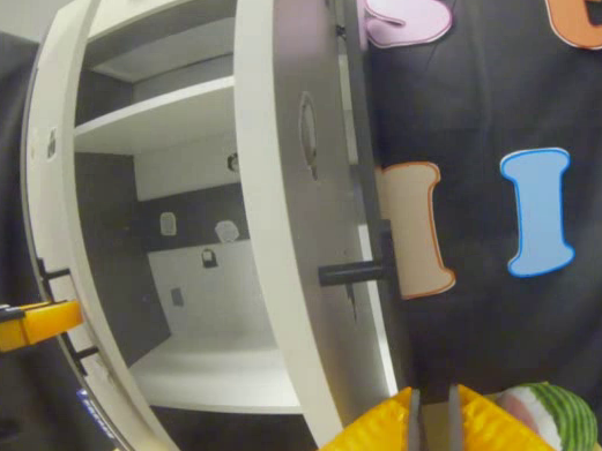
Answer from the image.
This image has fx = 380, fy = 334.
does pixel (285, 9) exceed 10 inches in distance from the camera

No

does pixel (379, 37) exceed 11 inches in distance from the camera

Yes

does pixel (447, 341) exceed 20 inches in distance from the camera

Yes

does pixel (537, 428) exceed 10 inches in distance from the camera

Yes

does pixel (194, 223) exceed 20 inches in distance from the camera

Yes

